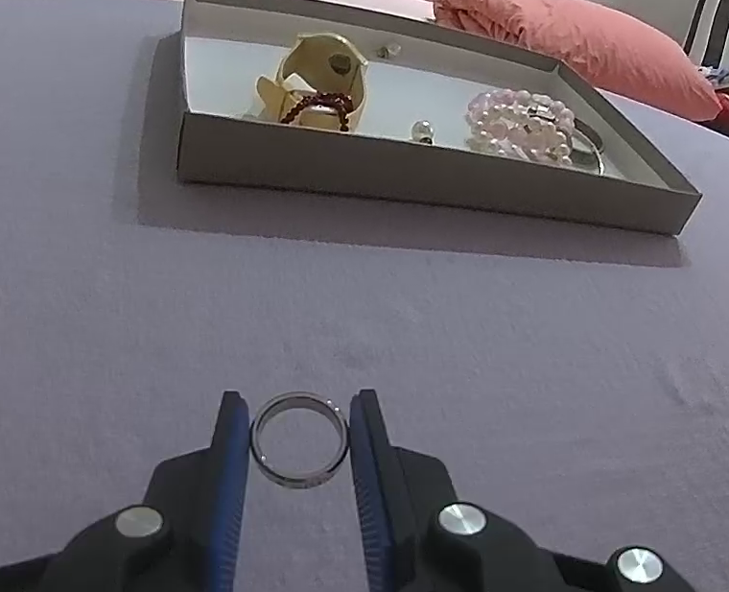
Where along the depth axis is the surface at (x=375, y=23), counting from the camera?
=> Around 0.419 m
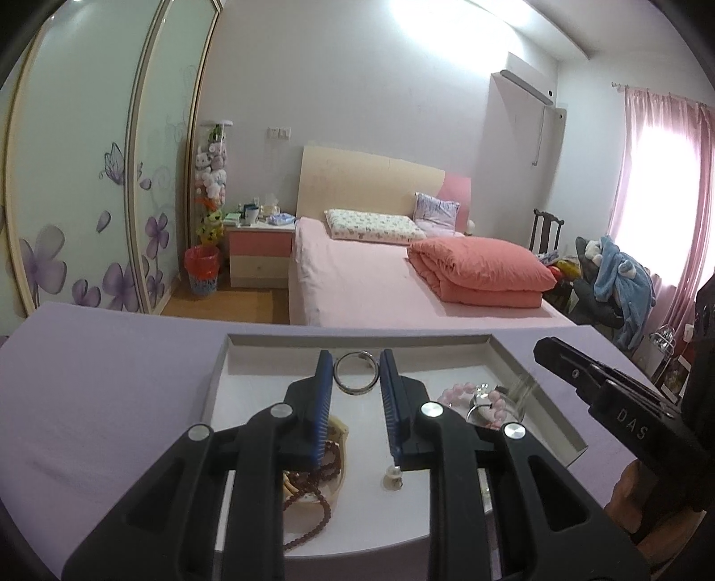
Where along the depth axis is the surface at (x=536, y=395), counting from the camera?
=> Around 0.244 m
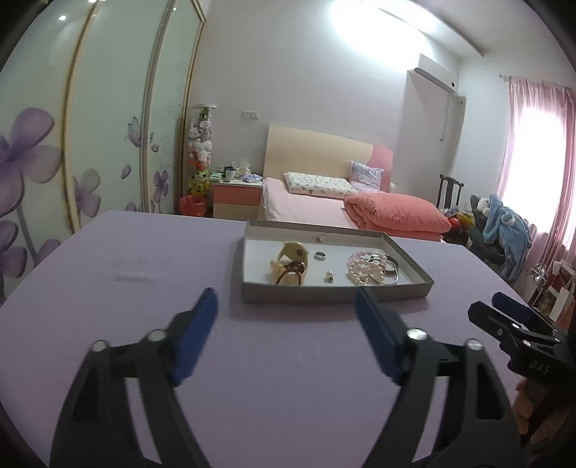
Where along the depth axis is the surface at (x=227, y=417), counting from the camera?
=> Around 0.139 m
